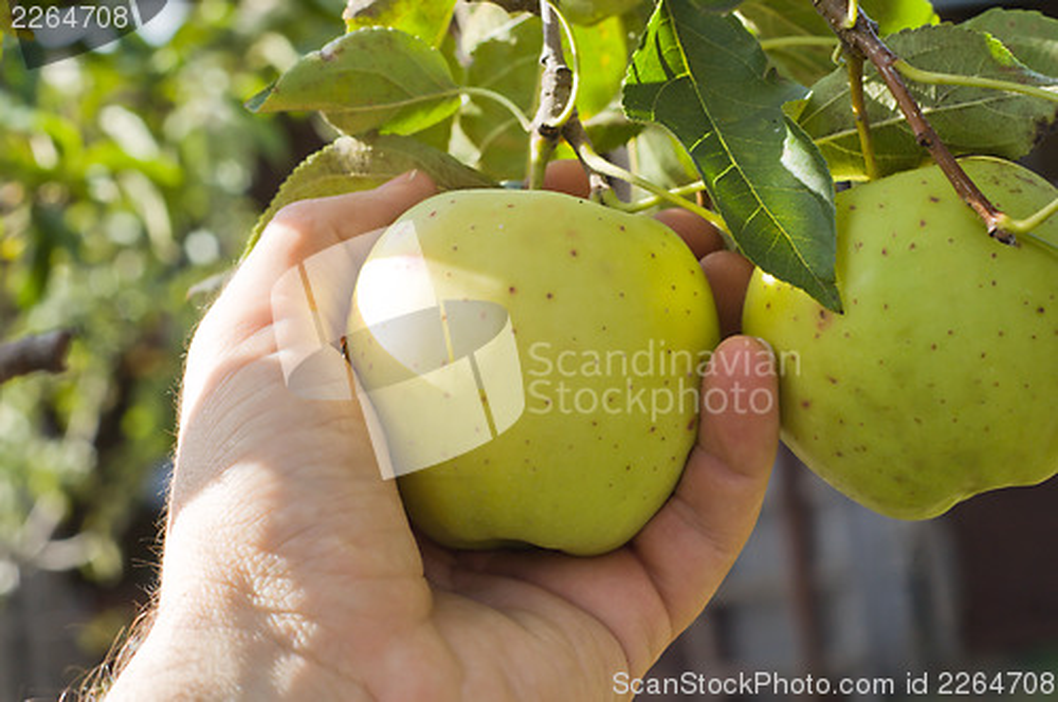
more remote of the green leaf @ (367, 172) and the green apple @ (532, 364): green leaf
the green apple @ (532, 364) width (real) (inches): 3.0
